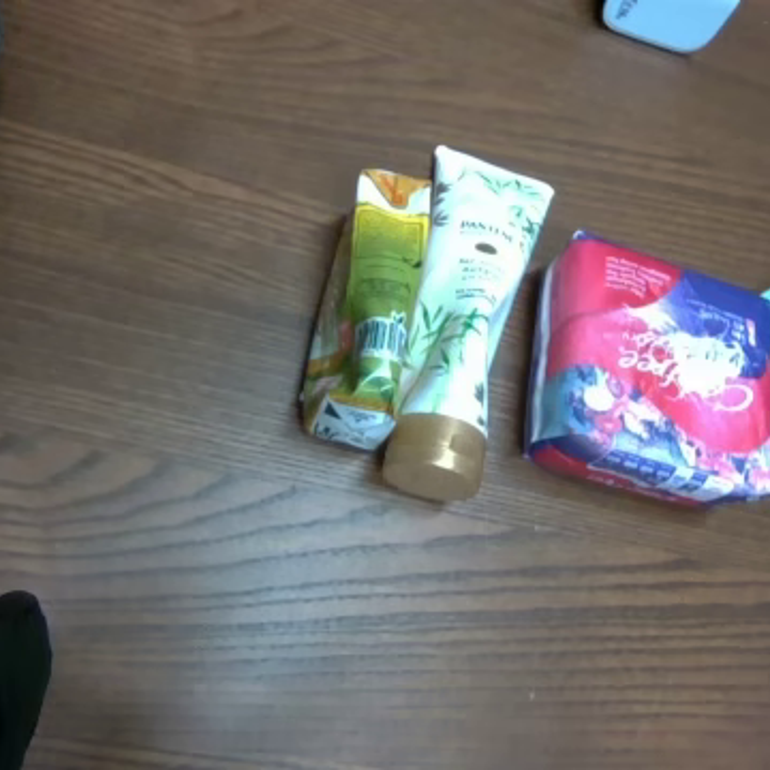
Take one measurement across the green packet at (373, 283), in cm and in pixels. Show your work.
Actual size ≈ 13.9 cm
Endpoints: (340, 441), (397, 173)
Apparent size = √((397 - 340)² + (441 - 173)²) = 274 px
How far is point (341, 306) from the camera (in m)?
0.335
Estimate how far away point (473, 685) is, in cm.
33.8
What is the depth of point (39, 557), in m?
0.304
